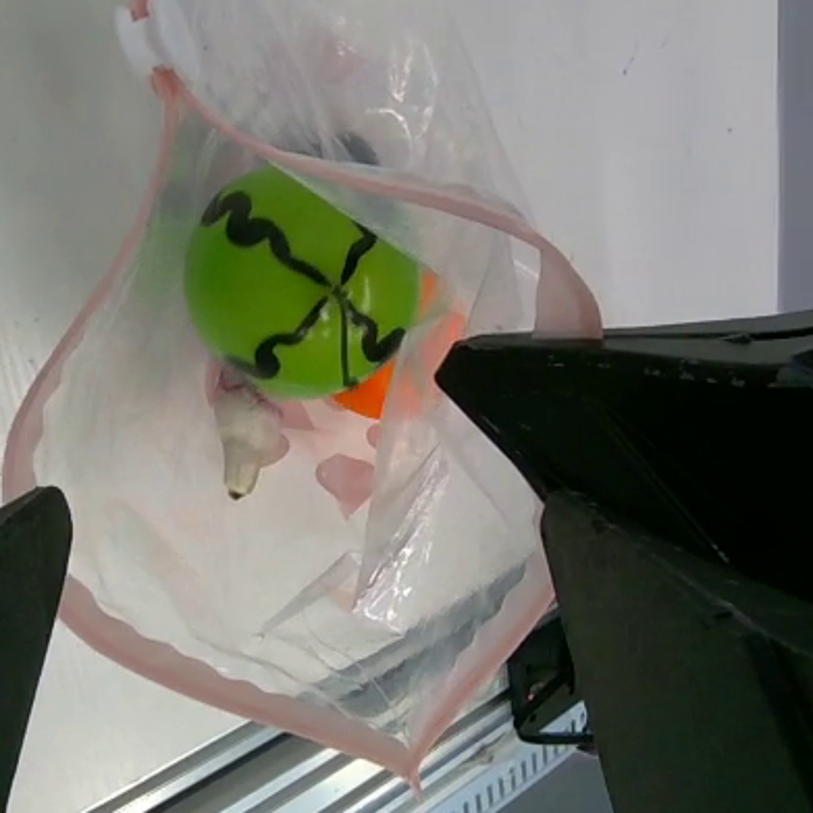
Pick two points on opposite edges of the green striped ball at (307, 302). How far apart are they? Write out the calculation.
Actual size ~ 8.0 cm
Edges: (197, 227), (390, 358)
Size in pixels = sqrt((390 - 197)**2 + (358 - 227)**2) = 233 px
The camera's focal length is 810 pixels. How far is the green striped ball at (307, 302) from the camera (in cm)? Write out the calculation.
Distance = focal length * actual size / size in pixels = 810 * 8.0 / 233 = 27.8 cm
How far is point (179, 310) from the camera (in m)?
0.354
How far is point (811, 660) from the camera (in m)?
0.073
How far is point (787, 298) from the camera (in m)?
0.655
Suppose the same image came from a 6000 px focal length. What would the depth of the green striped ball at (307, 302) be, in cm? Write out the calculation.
Distance = focal length * actual size / size in pixels = 6000 * 8.0 / 233 = 206.0 cm
